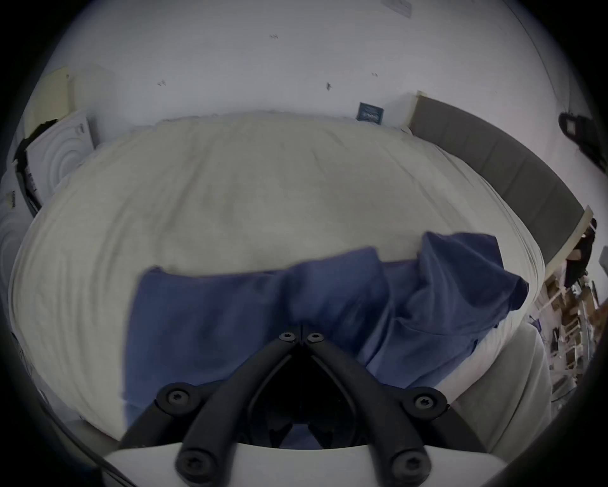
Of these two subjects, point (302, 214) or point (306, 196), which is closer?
point (302, 214)

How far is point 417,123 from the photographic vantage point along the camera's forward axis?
810 millimetres

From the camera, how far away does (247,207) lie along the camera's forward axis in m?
0.219

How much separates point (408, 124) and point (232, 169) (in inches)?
48.82

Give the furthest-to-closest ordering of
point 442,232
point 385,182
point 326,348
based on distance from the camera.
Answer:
point 385,182
point 442,232
point 326,348

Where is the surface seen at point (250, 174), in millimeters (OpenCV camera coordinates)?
(-86, -113, 270)

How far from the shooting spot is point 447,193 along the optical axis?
0.359m

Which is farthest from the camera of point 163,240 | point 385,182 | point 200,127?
point 200,127

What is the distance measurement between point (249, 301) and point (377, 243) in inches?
6.44

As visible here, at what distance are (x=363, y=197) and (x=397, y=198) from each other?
7.7 cm

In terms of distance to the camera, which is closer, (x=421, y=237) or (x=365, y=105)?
(x=421, y=237)

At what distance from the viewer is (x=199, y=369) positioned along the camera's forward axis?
96 millimetres

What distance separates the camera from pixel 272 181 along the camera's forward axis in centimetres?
26.4

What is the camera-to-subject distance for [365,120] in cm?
95.1

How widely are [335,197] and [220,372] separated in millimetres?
252

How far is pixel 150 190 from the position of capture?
22.1cm

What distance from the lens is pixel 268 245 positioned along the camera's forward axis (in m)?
0.186

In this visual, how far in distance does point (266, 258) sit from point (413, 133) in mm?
1226

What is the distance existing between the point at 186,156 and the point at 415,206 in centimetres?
46.4

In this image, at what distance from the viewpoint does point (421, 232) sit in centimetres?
24.2

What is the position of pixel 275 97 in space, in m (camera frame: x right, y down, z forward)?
(-0.165, -0.823, 0.787)

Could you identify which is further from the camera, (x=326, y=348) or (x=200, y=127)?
(x=200, y=127)

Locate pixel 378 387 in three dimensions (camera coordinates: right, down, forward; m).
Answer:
(0.027, 0.051, 0.048)
